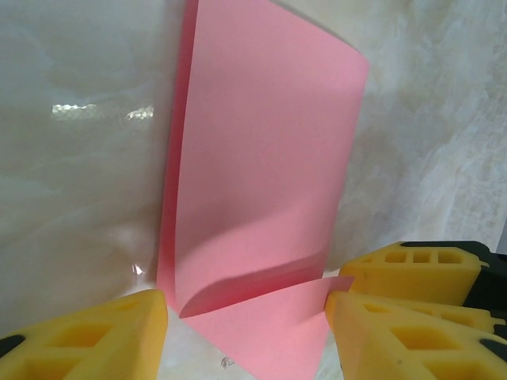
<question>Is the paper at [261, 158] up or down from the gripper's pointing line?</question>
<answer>Go up.</answer>
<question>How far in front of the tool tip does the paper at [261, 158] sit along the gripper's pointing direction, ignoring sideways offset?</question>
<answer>Close to 4.3cm.</answer>
